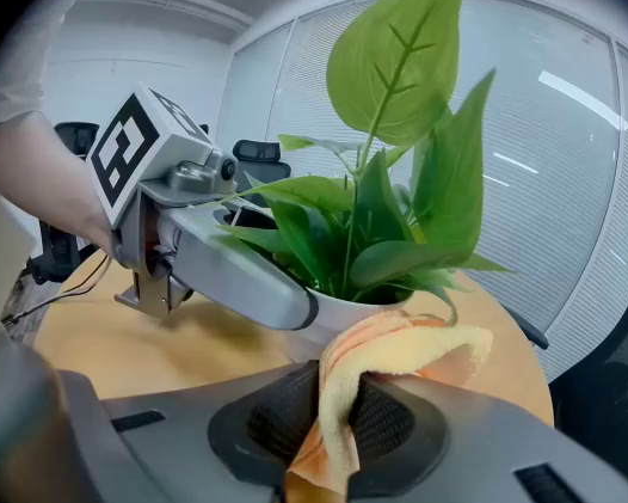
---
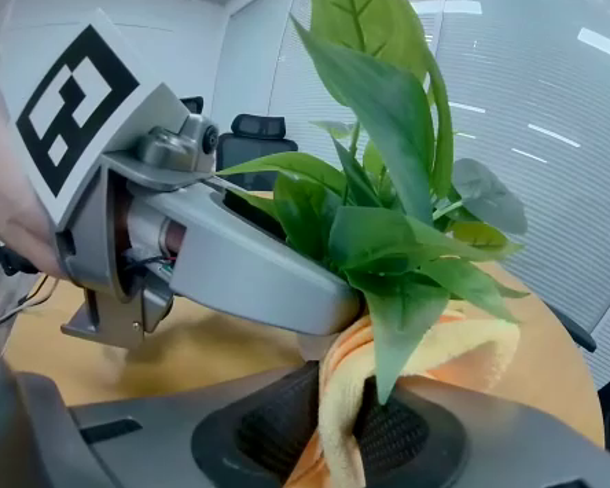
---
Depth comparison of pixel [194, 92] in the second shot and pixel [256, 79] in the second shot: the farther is pixel [194, 92] in the second shot.
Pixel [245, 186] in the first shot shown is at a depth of 1232mm.
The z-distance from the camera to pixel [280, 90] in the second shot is 1293mm.
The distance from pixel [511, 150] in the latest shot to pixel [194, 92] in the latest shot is 2755mm.
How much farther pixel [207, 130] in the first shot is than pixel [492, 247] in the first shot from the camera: 494mm.
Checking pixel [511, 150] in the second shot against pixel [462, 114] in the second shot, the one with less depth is pixel [511, 150] in the second shot.
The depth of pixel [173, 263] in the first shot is 98mm.
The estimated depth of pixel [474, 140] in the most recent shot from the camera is 635mm.
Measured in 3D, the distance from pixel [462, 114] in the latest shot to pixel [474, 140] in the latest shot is 124mm.
